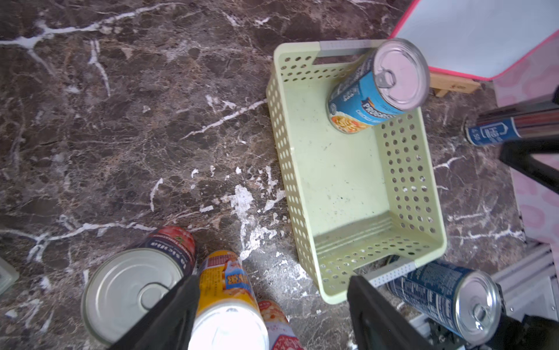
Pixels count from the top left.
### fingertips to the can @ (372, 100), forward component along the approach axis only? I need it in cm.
Looks like 19.3 cm.

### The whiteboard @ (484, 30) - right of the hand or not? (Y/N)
Y

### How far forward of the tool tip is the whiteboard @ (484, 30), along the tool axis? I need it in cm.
About 26.0 cm along the axis.

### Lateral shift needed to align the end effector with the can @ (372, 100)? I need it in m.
0.123 m right, more or less.

